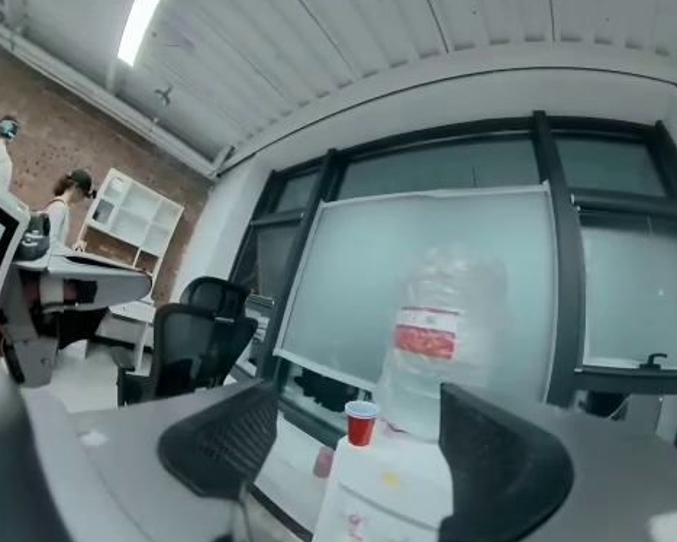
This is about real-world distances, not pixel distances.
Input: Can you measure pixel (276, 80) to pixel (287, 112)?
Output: 0.36 m
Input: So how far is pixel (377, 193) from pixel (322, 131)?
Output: 0.77 m
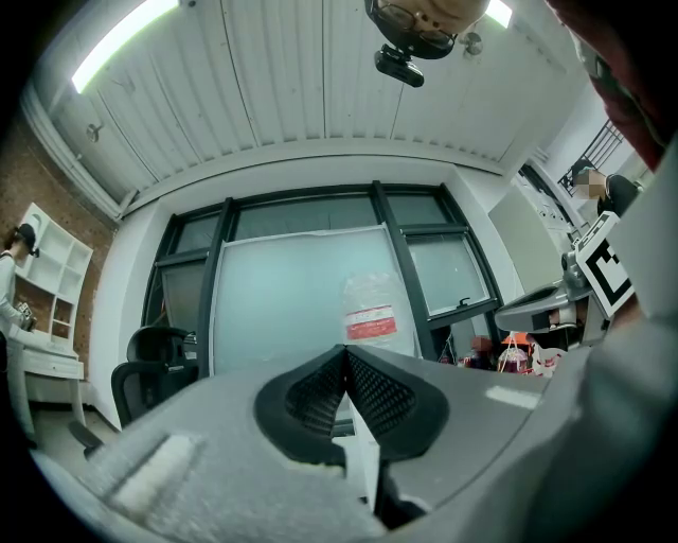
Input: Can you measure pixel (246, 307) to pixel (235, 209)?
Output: 1.15 m
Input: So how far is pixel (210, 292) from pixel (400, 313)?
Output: 1.41 m
